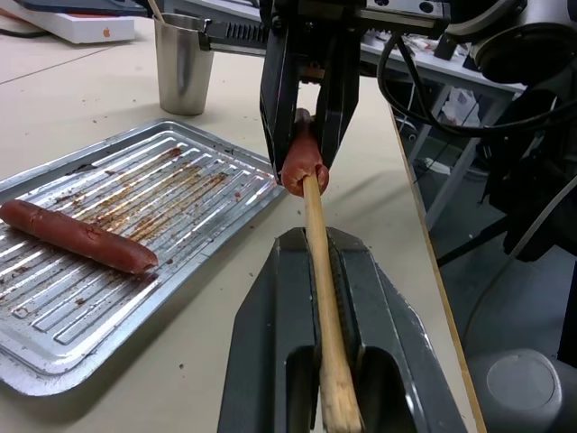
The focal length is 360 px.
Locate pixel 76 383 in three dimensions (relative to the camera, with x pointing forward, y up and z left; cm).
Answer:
(13.6, -6.2, 7.9)

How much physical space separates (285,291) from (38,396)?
0.408 feet

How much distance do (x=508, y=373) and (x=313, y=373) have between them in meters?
0.352

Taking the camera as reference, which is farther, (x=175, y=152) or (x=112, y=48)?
(x=112, y=48)

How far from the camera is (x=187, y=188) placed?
269 millimetres

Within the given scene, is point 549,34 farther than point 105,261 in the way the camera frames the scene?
Yes

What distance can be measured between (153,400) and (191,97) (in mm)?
317

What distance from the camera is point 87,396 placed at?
0.140 metres

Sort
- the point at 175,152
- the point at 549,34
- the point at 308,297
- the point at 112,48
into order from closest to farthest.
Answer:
the point at 308,297, the point at 549,34, the point at 175,152, the point at 112,48

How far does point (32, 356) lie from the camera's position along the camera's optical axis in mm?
146

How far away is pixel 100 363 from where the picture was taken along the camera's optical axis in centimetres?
14.3

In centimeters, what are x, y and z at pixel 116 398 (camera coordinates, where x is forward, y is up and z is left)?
(14.1, -7.0, 6.6)

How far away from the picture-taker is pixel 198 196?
0.264m

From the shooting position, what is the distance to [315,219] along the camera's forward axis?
9.9 centimetres

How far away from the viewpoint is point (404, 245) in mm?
271

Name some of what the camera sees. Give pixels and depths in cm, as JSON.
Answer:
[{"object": "cup", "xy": [184, 63], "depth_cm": 35.7}, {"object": "wooden skewer", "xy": [316, 237], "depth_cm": 8.9}]

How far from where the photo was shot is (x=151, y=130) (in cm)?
32.5

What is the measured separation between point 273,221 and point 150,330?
11.6 centimetres
